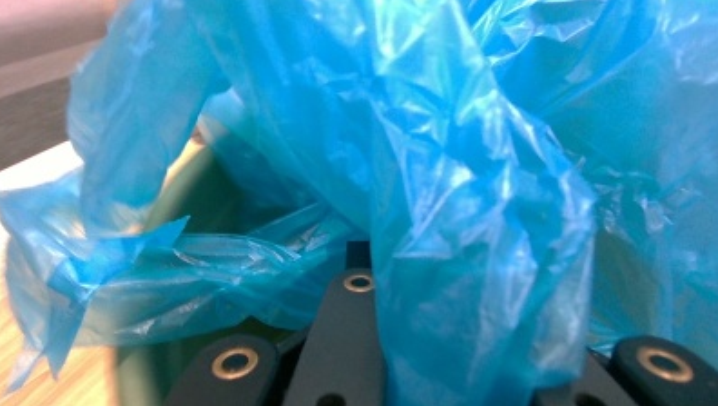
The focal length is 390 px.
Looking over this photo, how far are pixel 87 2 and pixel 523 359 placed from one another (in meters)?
2.373

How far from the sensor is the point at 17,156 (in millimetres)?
1183

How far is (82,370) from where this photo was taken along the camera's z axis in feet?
0.872

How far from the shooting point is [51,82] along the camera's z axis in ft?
4.670

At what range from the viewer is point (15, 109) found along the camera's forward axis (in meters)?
1.303

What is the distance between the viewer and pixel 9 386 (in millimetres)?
247

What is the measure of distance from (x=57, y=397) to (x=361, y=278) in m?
0.274

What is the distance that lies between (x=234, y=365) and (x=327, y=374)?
0.054 ft

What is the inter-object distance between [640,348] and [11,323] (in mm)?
361

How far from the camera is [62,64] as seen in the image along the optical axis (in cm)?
150.0

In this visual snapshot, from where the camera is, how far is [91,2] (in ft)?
6.000

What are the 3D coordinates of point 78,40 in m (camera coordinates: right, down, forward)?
(-1.150, -0.667, 1.623)

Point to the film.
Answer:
(456, 252)

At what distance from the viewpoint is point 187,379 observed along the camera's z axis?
0.199 ft

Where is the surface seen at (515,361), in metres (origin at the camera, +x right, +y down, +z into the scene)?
(0.024, 0.024, 0.059)
